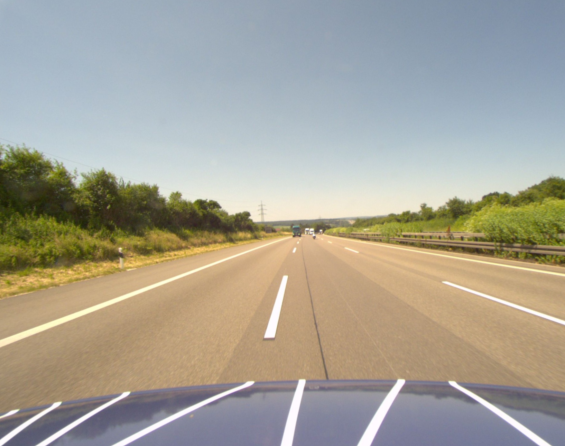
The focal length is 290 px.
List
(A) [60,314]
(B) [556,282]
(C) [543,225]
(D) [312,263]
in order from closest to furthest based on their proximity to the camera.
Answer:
(A) [60,314]
(B) [556,282]
(C) [543,225]
(D) [312,263]

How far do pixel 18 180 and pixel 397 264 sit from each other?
69.7 feet

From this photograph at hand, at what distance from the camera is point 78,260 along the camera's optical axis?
1600cm

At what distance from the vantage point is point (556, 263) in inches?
364

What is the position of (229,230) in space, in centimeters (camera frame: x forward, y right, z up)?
(5718, -985, -145)

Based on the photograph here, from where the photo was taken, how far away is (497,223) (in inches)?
475

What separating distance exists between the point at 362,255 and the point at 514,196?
140ft

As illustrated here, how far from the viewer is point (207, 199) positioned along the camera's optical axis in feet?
153

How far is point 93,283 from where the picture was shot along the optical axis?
11.4 m

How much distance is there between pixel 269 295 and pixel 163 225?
28319 mm

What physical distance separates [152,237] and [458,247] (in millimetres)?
22943

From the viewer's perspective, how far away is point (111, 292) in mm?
9178

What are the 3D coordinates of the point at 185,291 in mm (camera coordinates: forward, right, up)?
(8842, -2826, -2045)

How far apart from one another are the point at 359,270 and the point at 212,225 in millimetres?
41798

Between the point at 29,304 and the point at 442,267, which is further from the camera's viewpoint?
the point at 442,267

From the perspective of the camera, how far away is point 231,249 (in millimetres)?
30062

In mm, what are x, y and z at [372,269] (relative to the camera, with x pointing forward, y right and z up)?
(11713, 3718, -1920)

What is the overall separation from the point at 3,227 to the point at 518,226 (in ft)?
75.5

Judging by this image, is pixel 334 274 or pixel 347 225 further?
pixel 347 225

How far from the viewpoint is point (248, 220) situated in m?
72.4

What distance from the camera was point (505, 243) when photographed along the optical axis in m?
12.2

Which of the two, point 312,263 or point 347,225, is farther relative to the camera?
point 347,225

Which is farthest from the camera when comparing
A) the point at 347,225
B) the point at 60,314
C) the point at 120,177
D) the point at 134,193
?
the point at 347,225
